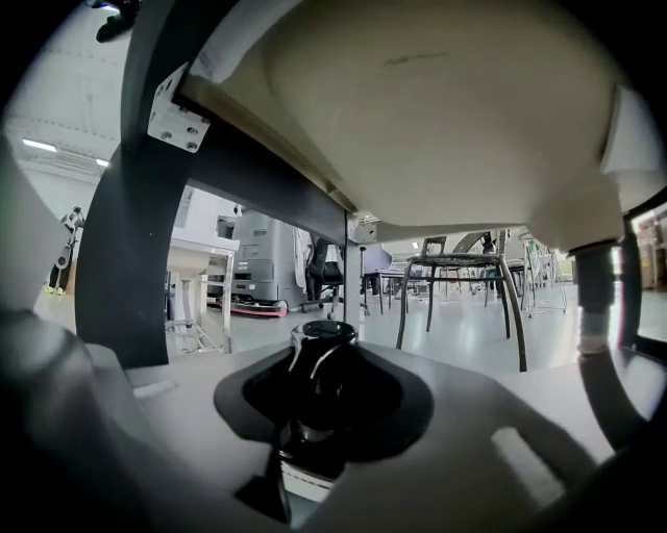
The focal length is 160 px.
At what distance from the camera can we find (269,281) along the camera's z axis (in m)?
1.183

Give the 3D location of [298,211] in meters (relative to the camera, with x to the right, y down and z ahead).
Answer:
(-0.042, -0.072, 0.207)

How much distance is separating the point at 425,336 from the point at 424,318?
0.508 meters

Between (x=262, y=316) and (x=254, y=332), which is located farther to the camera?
(x=262, y=316)

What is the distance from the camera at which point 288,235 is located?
1.429 metres

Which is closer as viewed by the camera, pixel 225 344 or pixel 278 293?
pixel 225 344

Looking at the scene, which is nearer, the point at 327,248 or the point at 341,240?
the point at 341,240

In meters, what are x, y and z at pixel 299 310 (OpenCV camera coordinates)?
(-0.297, 0.458, 1.507)

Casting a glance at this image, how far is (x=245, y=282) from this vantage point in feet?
3.925

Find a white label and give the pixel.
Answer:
(302,482)

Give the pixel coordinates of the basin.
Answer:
(449,115)

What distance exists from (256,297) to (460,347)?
1.315 m

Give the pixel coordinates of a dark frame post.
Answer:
(142, 208)

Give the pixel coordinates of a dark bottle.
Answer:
[313,416]

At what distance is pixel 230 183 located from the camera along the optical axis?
0.127 meters

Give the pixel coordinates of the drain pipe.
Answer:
[592,301]

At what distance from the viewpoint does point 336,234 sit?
11.45 inches

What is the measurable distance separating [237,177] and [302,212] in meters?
0.099

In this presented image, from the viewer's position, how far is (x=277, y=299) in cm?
119.9

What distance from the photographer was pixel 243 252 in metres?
1.250

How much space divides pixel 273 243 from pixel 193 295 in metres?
0.794

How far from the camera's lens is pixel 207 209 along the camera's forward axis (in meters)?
1.148
